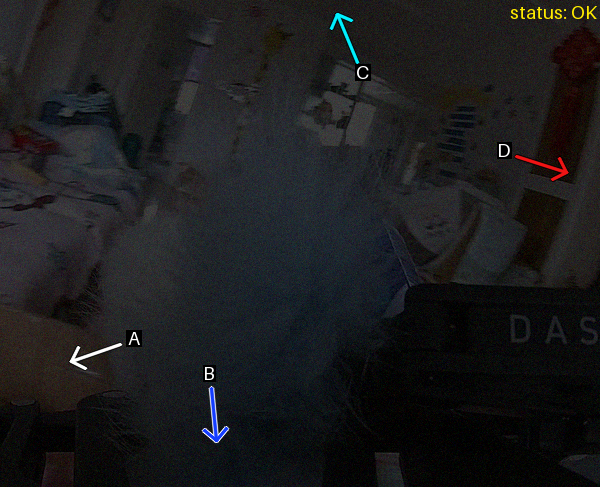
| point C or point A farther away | Point C |
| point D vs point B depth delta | 168.9 centimetres |
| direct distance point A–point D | 216.7 centimetres |
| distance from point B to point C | 407.6 centimetres |
